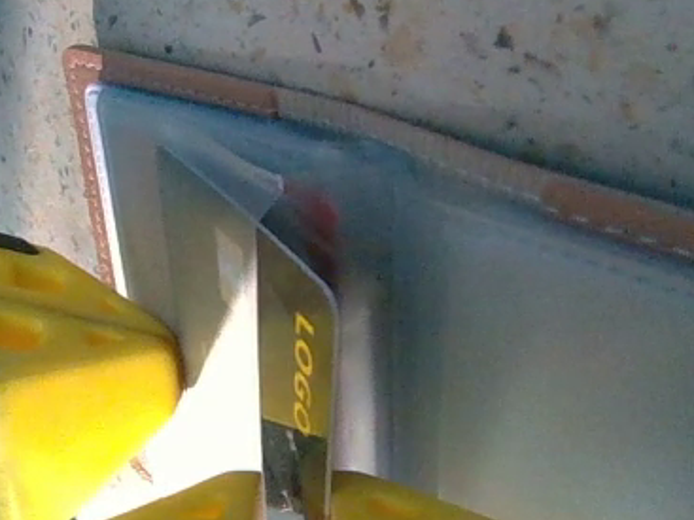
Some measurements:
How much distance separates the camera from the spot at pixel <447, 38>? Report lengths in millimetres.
The camera is 79 mm from the spot at pixel <447, 38>.
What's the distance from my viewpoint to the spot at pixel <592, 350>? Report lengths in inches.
Maybe 2.9 in.
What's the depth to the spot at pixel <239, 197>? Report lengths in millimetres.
I'd estimate 94 mm.
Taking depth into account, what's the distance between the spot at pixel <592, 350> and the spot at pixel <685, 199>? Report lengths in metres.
About 0.016 m, straight-line.
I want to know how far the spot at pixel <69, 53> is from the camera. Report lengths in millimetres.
Looks like 143 mm.
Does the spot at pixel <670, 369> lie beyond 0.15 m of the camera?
Nope
